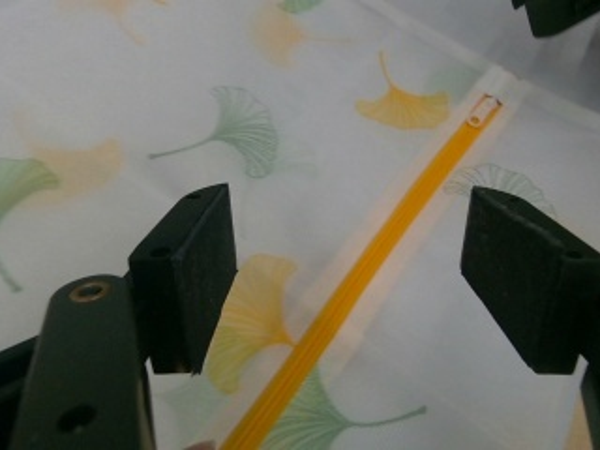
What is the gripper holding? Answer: The gripper doesn't appear to be holding anything; its jaws are open.
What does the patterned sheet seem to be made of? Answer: It seems to be made of thin fabric or a soft plastic-like sheet.
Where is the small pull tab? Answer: It is on the yellow-orange zipper, near its upper end.
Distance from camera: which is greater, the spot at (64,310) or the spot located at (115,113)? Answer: the spot located at (115,113)
